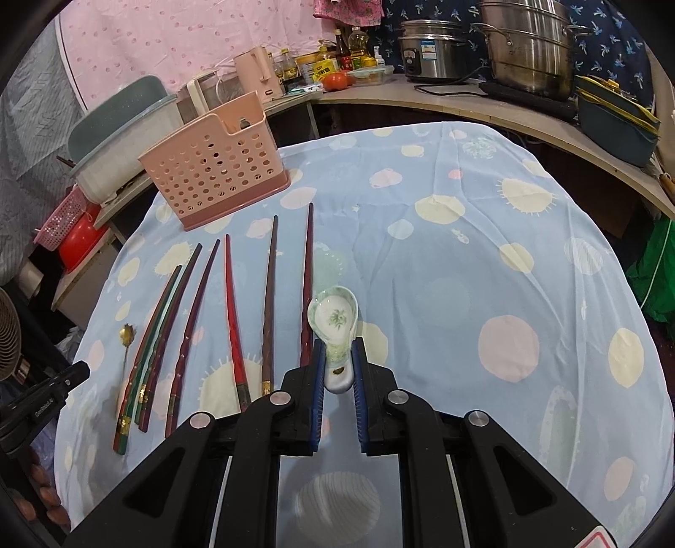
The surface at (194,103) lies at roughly 62 cm from the camera.
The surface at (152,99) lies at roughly 55 cm from the camera.
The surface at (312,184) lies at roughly 33 cm from the camera.
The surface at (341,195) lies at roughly 29 cm from the camera.
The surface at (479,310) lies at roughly 16 cm from the camera.
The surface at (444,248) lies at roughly 21 cm from the camera.
